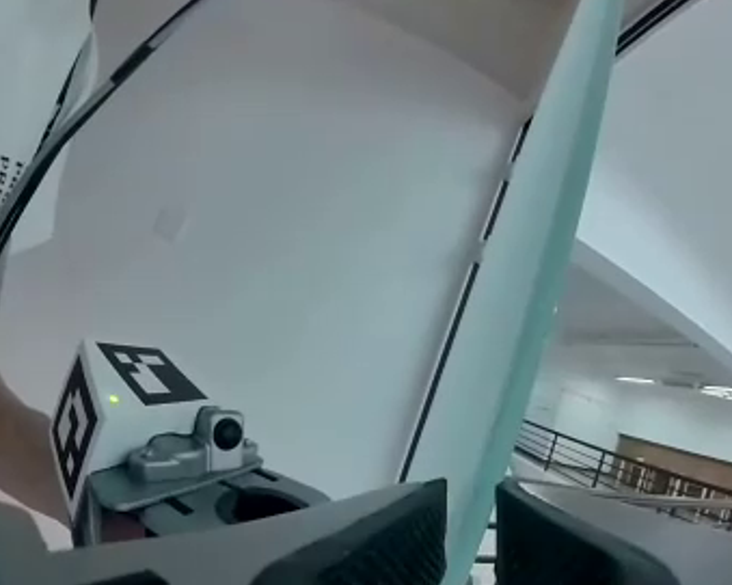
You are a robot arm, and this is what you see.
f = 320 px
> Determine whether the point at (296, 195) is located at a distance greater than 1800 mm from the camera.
no
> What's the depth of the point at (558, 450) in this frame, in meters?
4.181
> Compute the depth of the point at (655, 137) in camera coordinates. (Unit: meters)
0.967
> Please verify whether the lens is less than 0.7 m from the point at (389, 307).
no
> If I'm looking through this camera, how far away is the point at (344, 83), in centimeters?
103.0
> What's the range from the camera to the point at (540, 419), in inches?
178.3
